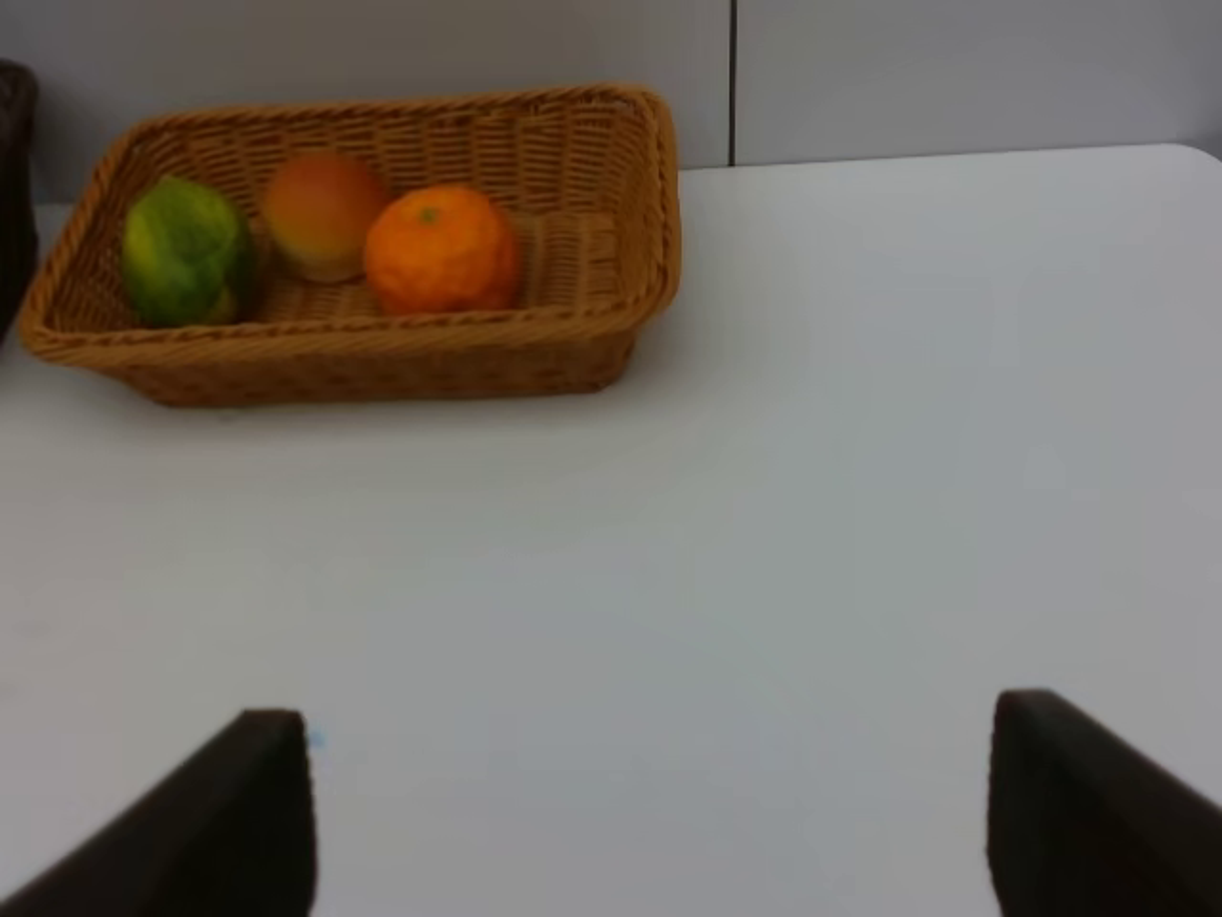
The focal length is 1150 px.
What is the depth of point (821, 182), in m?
0.663
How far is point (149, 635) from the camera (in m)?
0.473
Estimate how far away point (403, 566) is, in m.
0.488
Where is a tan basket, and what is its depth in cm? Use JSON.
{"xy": [579, 161], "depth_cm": 62.6}
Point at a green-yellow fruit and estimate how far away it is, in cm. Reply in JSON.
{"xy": [188, 247], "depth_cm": 54.0}
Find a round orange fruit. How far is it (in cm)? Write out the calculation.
Pixel: (443, 253)
Edge pixels: (364, 253), (517, 245)
Span in pixels = √((517 − 364)² + (253 − 245)²) = 153 px
Actual span ≈ 7.3 cm
Distance = focal length × actual span / span in pixels = 1150 × 7.3 / 153 = 54.9 cm
